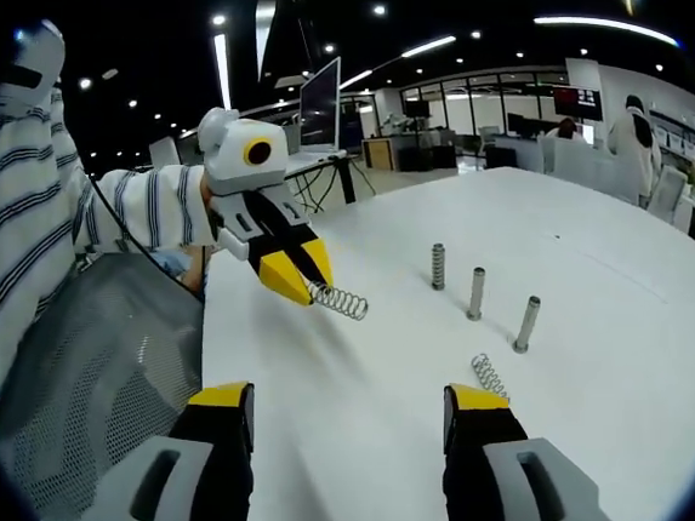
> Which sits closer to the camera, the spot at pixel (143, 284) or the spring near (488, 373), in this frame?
The spring near (488, 373).
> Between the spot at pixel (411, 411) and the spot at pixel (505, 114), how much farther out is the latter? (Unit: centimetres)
Roughly 393.7 centimetres.
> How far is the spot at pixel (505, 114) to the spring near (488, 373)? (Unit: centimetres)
Roughly 608.8 centimetres.
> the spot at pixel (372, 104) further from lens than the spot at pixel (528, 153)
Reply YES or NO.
YES.
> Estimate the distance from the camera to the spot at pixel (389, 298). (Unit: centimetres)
Roughly 30.4 centimetres.
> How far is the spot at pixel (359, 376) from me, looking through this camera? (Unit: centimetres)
Roughly 21.3 centimetres.
